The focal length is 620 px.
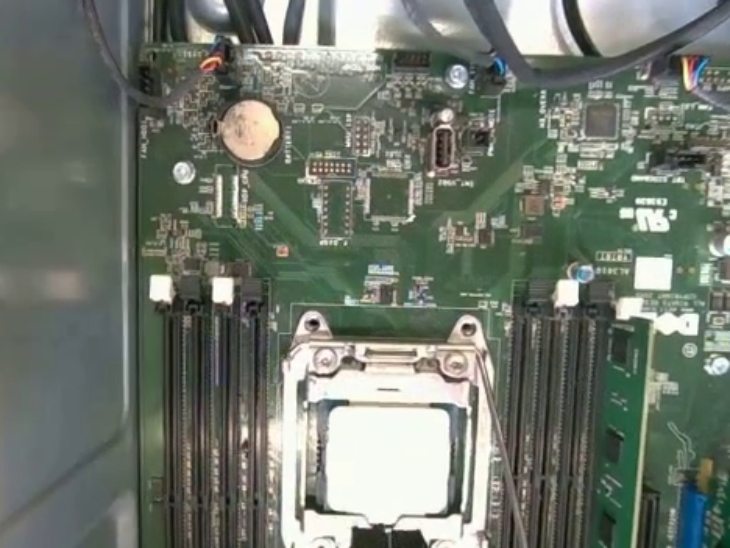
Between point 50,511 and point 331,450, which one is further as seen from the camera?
point 331,450

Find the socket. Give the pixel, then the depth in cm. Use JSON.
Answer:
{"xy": [306, 403], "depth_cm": 22.1}

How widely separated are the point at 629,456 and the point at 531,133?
117mm

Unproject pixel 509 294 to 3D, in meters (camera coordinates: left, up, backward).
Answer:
(-0.053, -0.008, -0.227)

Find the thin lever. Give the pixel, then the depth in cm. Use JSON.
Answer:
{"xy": [506, 467], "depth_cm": 22.5}

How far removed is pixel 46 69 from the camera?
160 millimetres

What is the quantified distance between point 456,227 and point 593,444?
9.5cm

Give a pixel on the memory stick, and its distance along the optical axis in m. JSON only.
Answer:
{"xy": [620, 467], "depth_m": 0.207}

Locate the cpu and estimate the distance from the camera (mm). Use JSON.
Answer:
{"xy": [389, 462], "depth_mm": 219}

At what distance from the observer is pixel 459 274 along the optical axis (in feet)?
0.740

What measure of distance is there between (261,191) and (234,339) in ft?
0.177

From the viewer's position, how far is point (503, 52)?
0.625 ft

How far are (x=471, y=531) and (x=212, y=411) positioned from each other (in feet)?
0.351

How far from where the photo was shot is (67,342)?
17.2cm

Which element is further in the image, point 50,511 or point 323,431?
point 323,431

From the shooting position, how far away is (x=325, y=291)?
0.224 meters

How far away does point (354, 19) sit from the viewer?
0.236m

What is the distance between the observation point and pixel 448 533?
0.222m

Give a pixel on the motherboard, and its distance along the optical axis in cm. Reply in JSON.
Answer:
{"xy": [370, 185], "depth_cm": 22.4}

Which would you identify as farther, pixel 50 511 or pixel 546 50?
pixel 546 50

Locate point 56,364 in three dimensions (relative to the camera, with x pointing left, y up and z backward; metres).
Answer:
(0.085, -0.025, -0.166)

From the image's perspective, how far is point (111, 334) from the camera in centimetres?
20.5
